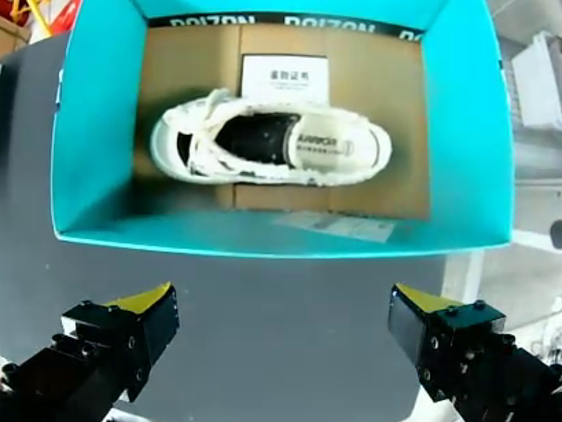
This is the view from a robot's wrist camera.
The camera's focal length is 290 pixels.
distance camera the spot at 47,208
(in cm) Round it.
=> ~35 centimeters
distance camera the spot at 429,169
(in cm) Round it.
=> ~34 centimeters
Give me the depth of the spot at 246,344. (in cm) Round it.
=> ~37 centimeters
In three-dimensional space, how far apart are the spot at 47,208 and the spot at 290,48, in cm? Round it.
=> ~44 centimeters
Is the spot at 138,216 in excess of 18 centimeters from the lens? (yes/no)
=> Yes
Quick one: depth of the spot at 331,234, in cm? Round it.
=> ~25 centimeters
How far does the camera sit from the spot at 290,48, in cm? Round it.
=> ~33 centimeters
